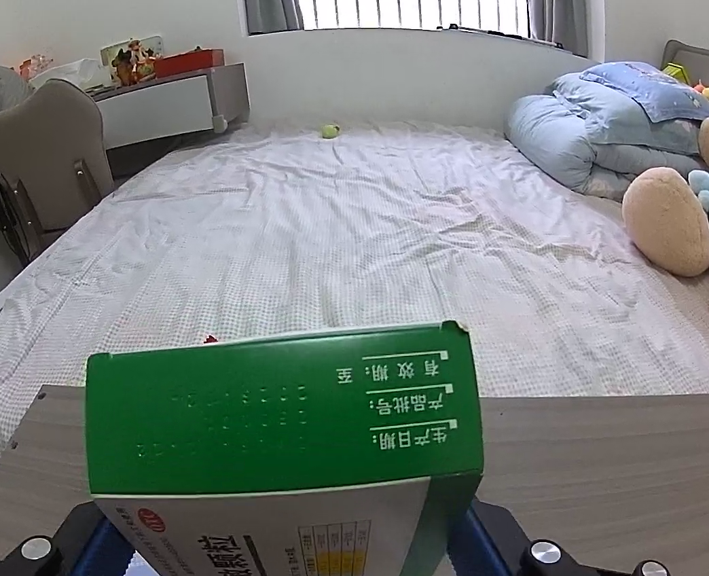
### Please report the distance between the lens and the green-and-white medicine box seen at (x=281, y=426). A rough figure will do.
It's about 3 in away.

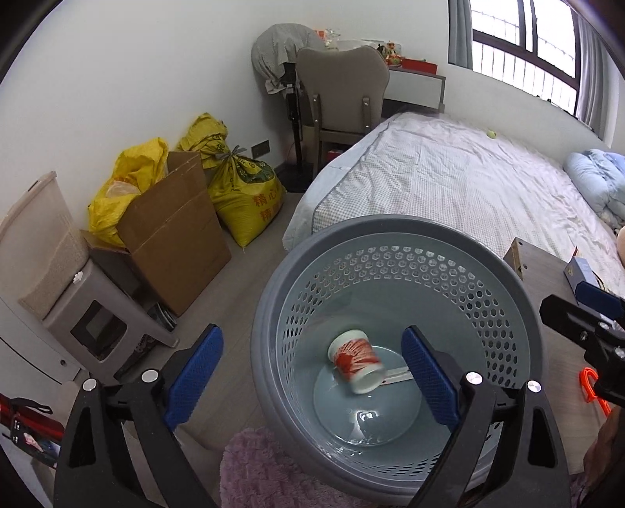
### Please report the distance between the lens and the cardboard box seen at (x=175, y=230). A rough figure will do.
It's about 29 in away.

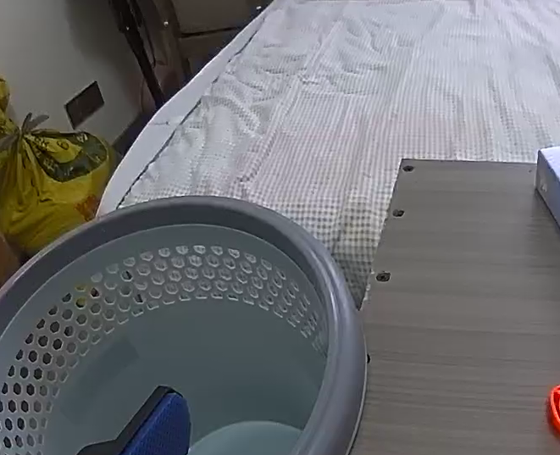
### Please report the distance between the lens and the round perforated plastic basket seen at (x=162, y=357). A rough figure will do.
It's about 17 in away.

